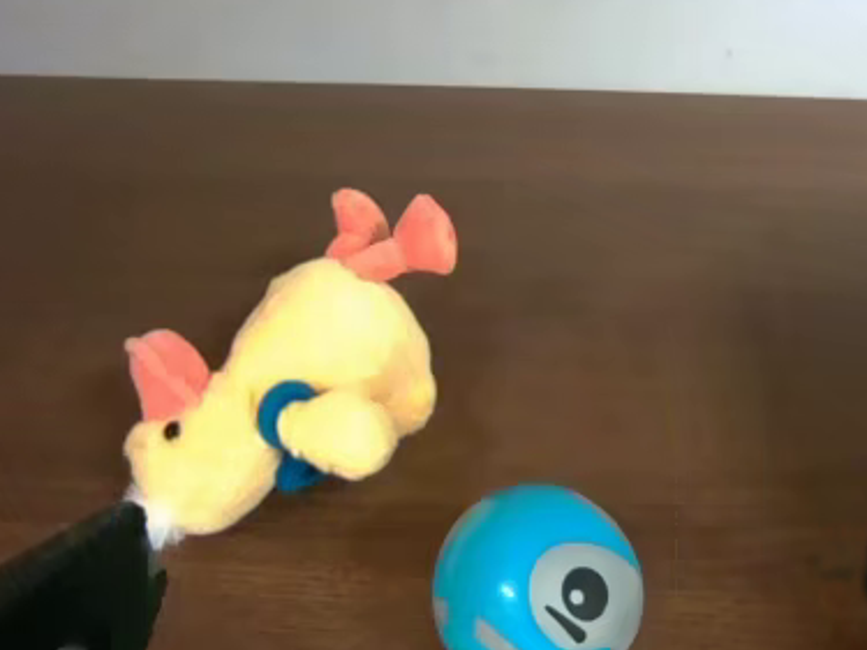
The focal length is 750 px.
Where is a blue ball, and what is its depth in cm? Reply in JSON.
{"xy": [535, 593], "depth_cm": 18.6}
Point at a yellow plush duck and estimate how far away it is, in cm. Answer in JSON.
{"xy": [310, 403], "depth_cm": 24.4}
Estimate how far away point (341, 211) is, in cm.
30.9
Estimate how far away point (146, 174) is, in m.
0.47
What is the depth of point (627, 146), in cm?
51.6
